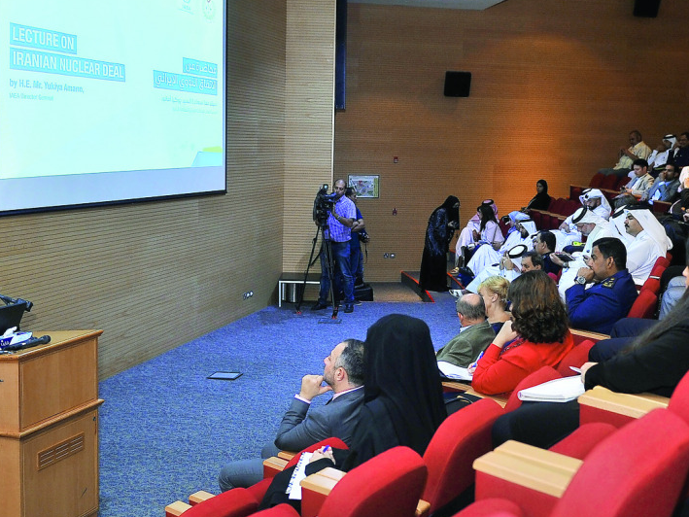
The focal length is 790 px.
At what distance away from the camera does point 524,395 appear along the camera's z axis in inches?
102

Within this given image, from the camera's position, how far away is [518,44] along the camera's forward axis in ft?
39.9

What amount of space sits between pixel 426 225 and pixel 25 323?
794 cm

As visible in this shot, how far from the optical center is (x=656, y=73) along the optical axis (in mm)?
12471

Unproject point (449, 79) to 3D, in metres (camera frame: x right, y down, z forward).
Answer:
(1.61, -2.74, 11.95)

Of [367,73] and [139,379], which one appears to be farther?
[367,73]

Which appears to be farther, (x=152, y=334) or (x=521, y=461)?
(x=152, y=334)

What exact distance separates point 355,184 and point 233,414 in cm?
731

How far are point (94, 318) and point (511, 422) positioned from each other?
4076 mm

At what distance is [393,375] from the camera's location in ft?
8.65

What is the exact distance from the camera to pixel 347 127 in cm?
1211

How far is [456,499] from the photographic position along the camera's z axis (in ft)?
7.12

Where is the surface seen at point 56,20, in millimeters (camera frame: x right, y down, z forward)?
(-1807, -1501, 5090)

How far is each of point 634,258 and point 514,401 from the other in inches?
130

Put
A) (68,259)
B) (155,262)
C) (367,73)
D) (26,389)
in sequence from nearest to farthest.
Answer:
(26,389) → (68,259) → (155,262) → (367,73)

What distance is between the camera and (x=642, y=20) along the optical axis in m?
12.3

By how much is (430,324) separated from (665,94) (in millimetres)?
6857

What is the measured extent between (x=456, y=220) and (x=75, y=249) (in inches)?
251

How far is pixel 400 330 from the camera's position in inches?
104

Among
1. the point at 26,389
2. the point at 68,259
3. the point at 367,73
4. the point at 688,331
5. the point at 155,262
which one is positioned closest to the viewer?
the point at 688,331

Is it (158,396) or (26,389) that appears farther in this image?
(158,396)

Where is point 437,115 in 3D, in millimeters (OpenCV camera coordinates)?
(1453, -2228, 12175)

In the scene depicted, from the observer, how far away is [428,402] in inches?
107
